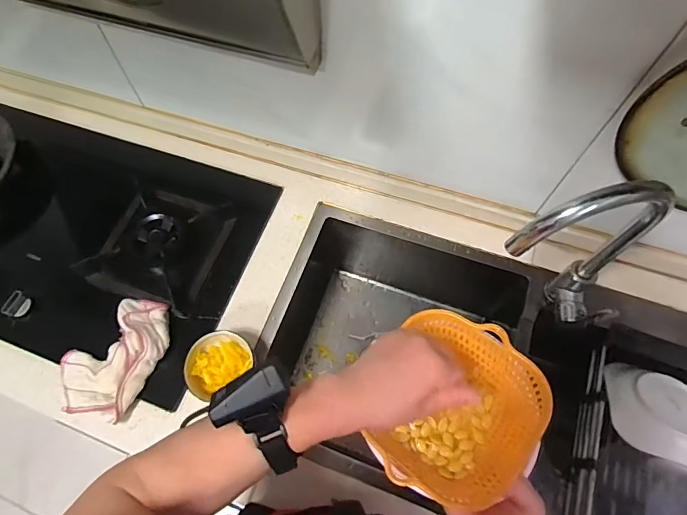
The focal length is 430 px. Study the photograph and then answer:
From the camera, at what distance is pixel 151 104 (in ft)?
2.665

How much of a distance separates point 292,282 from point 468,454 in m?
0.406

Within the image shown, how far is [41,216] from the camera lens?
2.721ft

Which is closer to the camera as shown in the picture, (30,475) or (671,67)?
(671,67)

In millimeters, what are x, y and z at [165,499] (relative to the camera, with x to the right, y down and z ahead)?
(-138, 187, 323)

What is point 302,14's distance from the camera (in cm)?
51.3

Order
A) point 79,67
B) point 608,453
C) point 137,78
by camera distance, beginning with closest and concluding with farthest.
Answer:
1. point 608,453
2. point 137,78
3. point 79,67

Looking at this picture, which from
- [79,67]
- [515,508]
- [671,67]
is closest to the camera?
[515,508]

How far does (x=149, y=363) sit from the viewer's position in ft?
2.099

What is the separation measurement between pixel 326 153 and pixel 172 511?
0.656 meters

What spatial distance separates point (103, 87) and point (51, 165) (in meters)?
0.552

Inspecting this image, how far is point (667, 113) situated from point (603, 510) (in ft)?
1.846

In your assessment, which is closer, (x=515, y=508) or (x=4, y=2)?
(x=515, y=508)

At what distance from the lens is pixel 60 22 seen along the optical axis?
3.426ft

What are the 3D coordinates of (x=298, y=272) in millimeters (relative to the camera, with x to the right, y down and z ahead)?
(-82, 26, 759)

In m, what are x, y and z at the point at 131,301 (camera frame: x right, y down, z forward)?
(-0.349, 0.072, 0.684)

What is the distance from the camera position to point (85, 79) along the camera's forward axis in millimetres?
1179

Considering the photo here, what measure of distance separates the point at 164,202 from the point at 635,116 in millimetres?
708

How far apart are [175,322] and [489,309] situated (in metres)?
0.615

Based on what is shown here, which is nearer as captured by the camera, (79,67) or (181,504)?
(181,504)

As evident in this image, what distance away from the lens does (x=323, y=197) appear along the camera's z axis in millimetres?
829

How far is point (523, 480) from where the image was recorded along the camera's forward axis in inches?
16.26

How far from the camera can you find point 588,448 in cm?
66.2
